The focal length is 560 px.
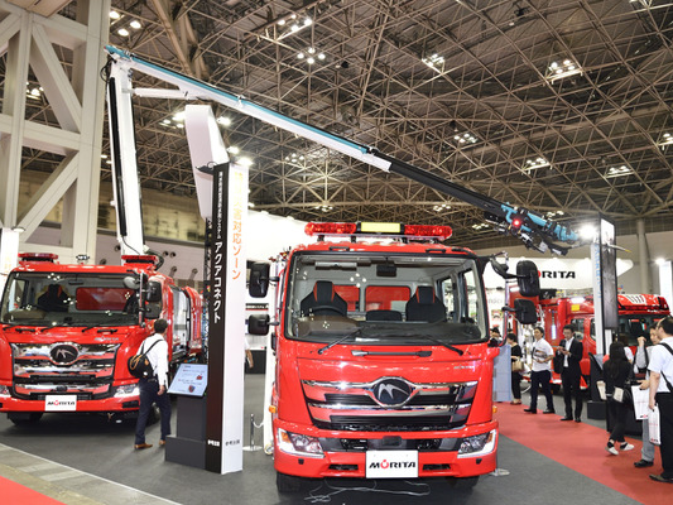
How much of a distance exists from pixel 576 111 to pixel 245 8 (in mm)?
13355

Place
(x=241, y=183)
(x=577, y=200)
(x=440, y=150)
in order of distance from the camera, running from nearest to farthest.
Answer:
(x=241, y=183)
(x=440, y=150)
(x=577, y=200)

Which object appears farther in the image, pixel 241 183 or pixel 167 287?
pixel 167 287

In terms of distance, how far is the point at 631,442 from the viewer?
748cm

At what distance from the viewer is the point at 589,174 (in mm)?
29160

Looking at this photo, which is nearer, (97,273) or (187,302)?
(97,273)

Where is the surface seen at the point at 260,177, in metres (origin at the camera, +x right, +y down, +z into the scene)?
(-4.34, -4.31, 32.07)

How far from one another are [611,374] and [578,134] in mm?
21328

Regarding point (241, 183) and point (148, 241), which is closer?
point (241, 183)

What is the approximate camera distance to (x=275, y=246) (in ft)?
38.1

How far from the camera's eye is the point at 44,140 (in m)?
12.5

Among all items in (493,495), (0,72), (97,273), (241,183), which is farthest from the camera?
(0,72)

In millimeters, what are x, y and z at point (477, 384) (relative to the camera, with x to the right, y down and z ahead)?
(1136, 1060, 4434)

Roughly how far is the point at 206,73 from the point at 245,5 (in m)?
3.92

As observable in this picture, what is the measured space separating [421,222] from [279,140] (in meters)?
16.3

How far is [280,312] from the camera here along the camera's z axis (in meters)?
4.88

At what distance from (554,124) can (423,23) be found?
28.7ft

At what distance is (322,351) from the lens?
4372 mm

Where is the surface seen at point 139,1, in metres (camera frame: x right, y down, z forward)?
(-5.92, -7.54, 16.89)

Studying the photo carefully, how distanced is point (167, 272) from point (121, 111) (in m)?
24.6

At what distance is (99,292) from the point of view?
8093 millimetres

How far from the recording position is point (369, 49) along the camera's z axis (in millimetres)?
18960

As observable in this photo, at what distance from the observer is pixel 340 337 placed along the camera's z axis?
4505mm
